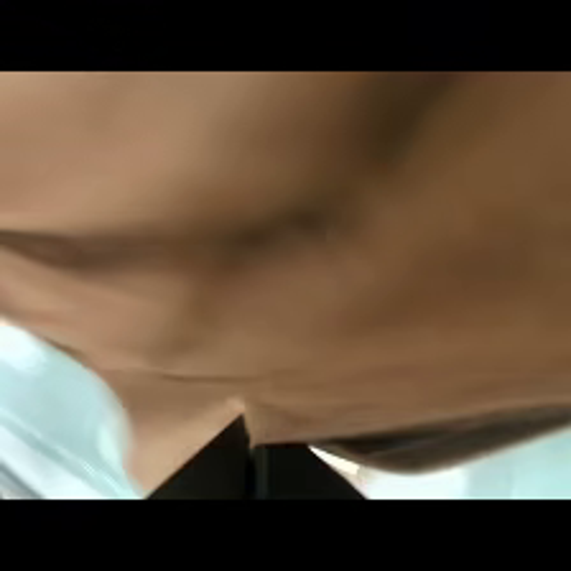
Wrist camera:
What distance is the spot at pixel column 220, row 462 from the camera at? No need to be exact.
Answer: 15 centimetres
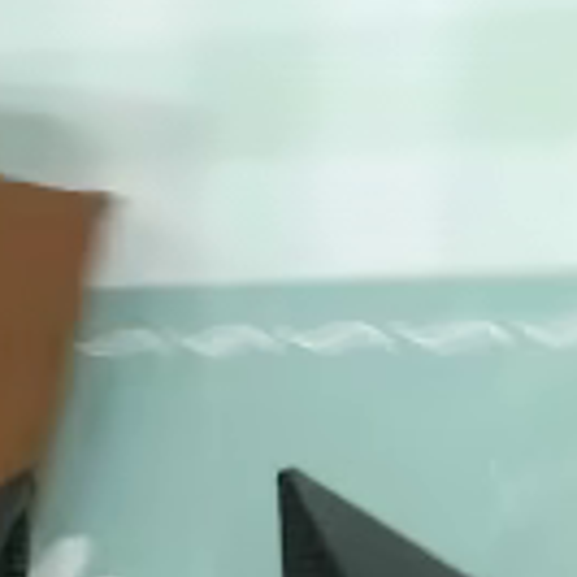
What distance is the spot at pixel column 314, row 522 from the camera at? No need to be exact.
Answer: 17 centimetres
